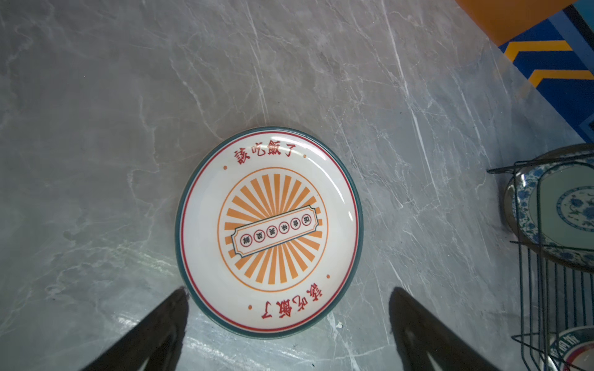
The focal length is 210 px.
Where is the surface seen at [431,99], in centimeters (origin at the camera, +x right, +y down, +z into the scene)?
(21.0, -11.4, 30.8)

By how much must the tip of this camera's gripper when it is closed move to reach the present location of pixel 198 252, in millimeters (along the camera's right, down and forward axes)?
(-76, 5, 82)

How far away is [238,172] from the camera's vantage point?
19.8cm

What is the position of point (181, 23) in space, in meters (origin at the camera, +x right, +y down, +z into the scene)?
(-0.105, -0.144, 0.202)

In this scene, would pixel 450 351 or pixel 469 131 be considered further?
pixel 469 131

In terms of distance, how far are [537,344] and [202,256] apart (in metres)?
0.520

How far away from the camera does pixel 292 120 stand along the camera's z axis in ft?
0.755

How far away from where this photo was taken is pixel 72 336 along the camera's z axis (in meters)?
0.154

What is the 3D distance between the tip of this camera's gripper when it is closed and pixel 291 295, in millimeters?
118

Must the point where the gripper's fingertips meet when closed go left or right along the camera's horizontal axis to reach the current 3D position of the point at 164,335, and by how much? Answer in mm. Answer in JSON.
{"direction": "left", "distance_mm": 44}

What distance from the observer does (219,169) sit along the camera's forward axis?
0.617 feet

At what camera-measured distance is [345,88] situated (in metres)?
0.259

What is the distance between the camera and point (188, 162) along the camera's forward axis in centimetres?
19.2

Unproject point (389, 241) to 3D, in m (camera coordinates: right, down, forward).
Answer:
(0.123, 0.069, 0.256)

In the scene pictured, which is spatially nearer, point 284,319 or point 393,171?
point 284,319

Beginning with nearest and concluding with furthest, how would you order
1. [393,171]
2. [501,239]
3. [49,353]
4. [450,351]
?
1. [450,351]
2. [49,353]
3. [393,171]
4. [501,239]

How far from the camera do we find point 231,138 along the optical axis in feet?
0.615

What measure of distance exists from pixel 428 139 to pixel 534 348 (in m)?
0.343

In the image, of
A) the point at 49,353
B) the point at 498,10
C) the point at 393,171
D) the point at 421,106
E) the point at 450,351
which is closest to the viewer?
the point at 450,351

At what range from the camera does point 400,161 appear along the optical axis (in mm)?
275

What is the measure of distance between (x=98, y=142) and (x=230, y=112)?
0.363 feet

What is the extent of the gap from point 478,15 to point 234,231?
1.799 ft

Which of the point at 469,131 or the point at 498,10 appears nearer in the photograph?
the point at 469,131

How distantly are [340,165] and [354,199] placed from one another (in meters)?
0.037

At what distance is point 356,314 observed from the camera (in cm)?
23.0

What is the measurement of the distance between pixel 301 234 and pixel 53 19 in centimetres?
27.3

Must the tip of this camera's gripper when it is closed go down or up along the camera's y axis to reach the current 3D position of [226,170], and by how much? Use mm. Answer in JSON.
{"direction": "up", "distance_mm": 61}
